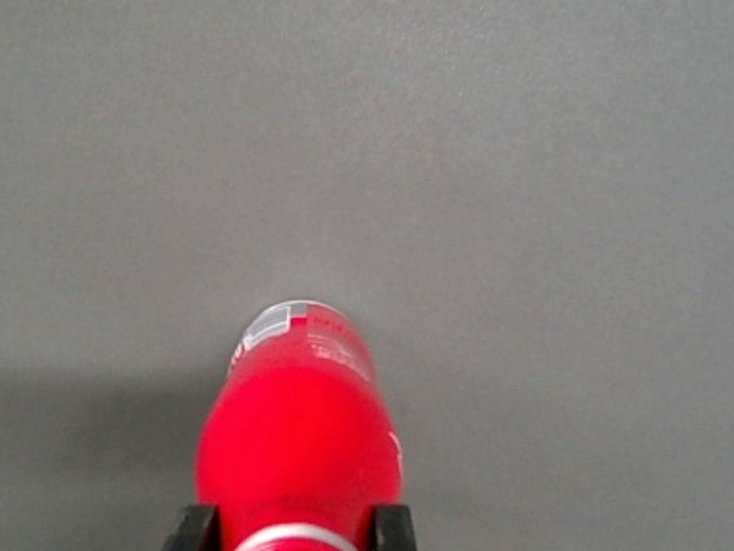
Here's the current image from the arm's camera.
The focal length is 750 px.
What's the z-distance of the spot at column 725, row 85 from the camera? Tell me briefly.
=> That's 298 mm.
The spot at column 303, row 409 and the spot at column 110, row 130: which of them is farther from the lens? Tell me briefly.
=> That's the spot at column 110, row 130.
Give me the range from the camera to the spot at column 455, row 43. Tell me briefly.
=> The spot at column 455, row 43 sits about 279 mm away.
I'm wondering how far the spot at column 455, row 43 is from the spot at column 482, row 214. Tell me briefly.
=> Somewhere around 65 mm.
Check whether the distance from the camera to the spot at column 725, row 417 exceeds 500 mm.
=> No.
